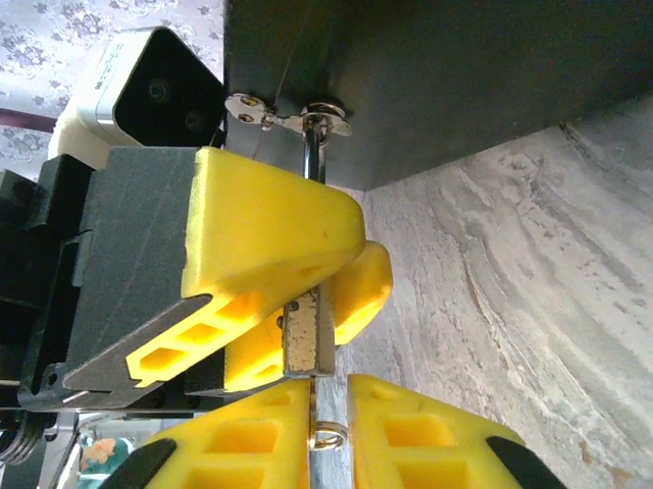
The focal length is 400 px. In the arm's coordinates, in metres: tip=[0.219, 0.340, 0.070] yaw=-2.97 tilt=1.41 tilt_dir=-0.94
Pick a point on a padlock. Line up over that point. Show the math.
Padlock: pixel (309, 341)
Where the gripper would land: (332, 395)
Error right in the image ~ 0.009 m (measured in the arm's xy plane; from this camera angle, the point appears left of the landing spot)
Error up in the image ~ 0.008 m
Image right, in the arm's axes = (cos(yaw), sin(yaw)) = (cos(-2.97), sin(-2.97)) = (-0.985, -0.171)
Image up, in the arm's axes = (-sin(yaw), cos(yaw)) = (0.171, -0.985)
Move = error right * image right + error up * image up = 0.009 * (-0.985, -0.171) + 0.008 * (0.171, -0.985) = (-0.007, -0.009) m
Target = tip + move = (0.219, 0.340) + (-0.007, -0.009) = (0.212, 0.331) m
Distance to move = sqrt((-0.007)**2 + (-0.009)**2) = 0.011 m
Lined up already (within 0.02 m)? 0.011 < 0.02, so yes
